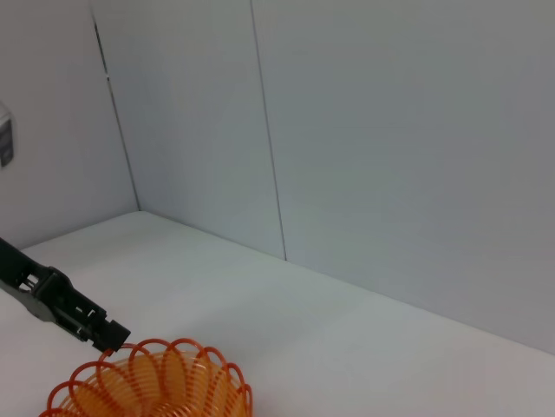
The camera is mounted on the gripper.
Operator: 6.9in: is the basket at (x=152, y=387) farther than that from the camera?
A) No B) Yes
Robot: B) Yes
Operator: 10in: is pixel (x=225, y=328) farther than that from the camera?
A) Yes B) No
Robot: A) Yes
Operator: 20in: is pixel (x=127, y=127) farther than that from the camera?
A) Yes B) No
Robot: A) Yes
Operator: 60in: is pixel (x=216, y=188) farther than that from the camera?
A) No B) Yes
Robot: A) No
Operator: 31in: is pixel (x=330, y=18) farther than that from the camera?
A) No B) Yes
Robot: A) No
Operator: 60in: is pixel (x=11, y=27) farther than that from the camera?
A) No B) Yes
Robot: A) No
